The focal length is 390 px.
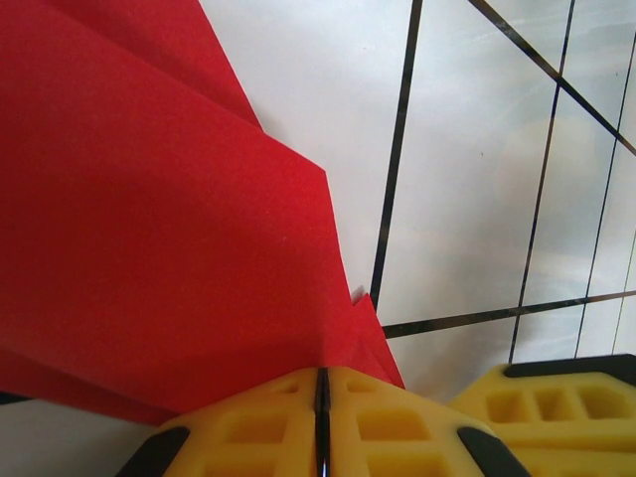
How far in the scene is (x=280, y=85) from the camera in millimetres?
77

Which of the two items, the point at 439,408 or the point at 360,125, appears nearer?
the point at 439,408

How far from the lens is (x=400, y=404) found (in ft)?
0.23

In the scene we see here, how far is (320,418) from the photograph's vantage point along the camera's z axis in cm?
7.2

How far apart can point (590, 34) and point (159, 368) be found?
22.4 cm

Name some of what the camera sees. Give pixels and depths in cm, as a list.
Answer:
- folded red paper [149, 248]: 6.4 cm

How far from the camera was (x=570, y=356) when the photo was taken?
0.766ft

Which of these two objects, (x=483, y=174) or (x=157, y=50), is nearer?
(x=157, y=50)

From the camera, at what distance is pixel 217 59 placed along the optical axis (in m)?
0.07

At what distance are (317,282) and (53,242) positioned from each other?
0.05 m

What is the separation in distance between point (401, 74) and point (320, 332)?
0.221 feet

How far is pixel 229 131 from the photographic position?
0.229 ft

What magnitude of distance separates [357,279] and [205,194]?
0.05 meters

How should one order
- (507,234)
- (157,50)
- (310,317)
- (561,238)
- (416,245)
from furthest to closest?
1. (561,238)
2. (507,234)
3. (416,245)
4. (310,317)
5. (157,50)

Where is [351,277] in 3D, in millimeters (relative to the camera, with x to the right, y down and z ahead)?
(9, 9, 98)

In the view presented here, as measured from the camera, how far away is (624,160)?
9.80 inches

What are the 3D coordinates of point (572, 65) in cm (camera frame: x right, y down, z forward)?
(11.3, -7.8, 17.2)

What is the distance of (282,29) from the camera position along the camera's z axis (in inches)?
2.97
